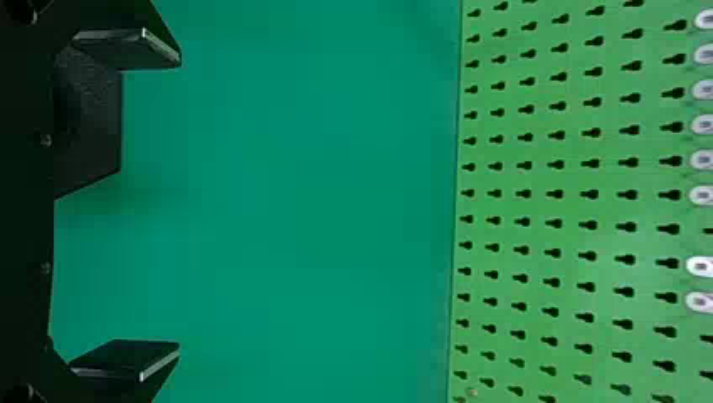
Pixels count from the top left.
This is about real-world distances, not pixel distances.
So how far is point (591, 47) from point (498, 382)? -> 598 millimetres
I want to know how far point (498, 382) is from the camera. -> 655 millimetres
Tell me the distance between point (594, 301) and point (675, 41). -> 409 millimetres
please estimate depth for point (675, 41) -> 529 millimetres
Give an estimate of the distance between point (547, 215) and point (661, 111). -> 220 millimetres
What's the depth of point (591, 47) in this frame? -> 588 millimetres
